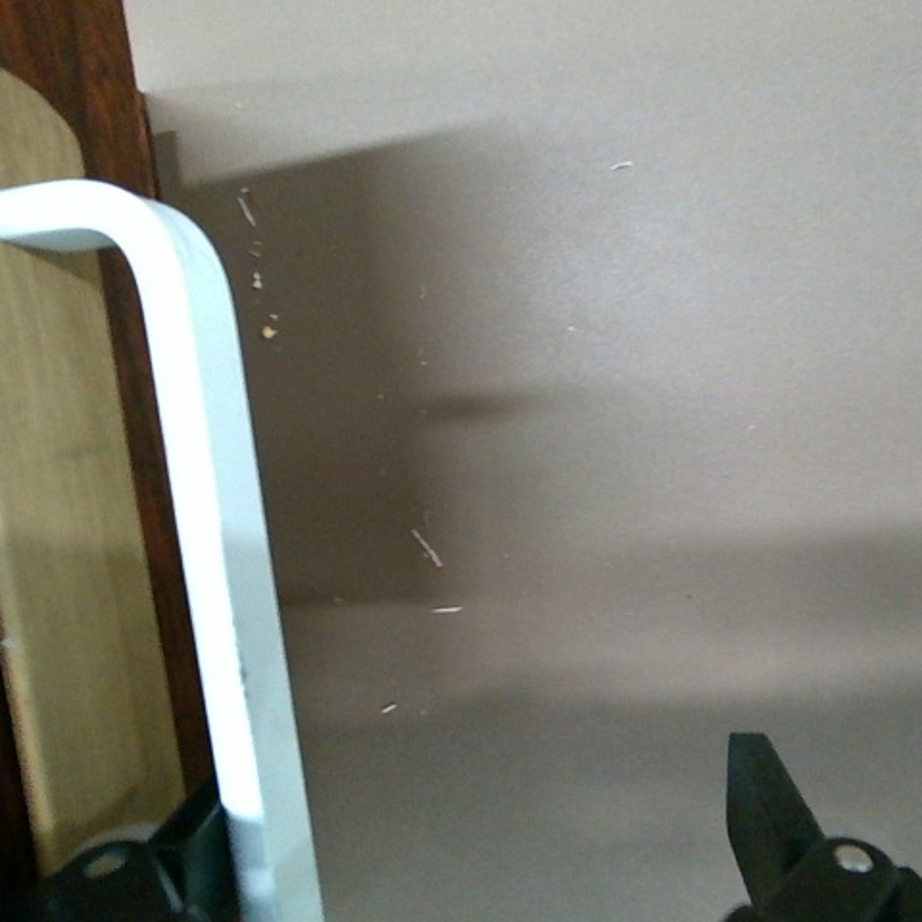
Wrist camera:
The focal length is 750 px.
(1) Please report the left/right offset of the white U-shaped handle from the gripper. I need it in centimeters. Roughly is fine.
Solution: 7 centimetres left
